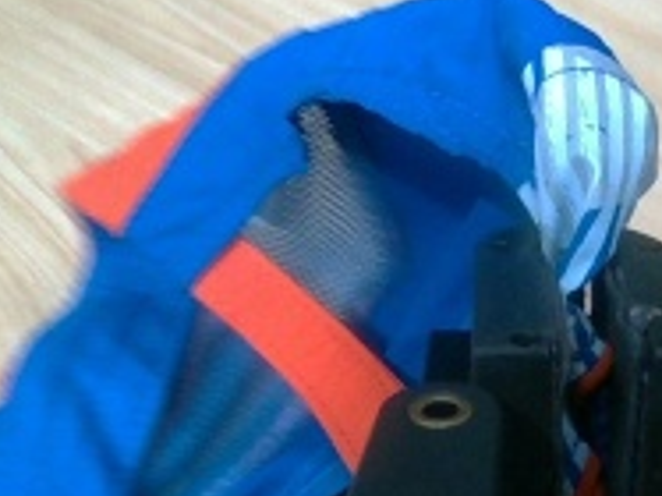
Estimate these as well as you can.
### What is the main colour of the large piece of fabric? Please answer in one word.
Blue

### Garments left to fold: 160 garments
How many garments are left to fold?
There are 160 garments left to fold.

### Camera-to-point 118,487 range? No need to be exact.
0.17 m

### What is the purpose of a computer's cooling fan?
A cooling fan moves air through the computer to carry heat away from its components.

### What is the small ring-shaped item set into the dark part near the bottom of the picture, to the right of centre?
A metal eyelet

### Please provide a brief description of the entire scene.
A crumpled fabric item with mesh and contrasting trim lies on a light wood-grain surface. Dark gripper parts occupy the lower right of the view, next to a shiny striped piece of material. The image is somewhat blurry.

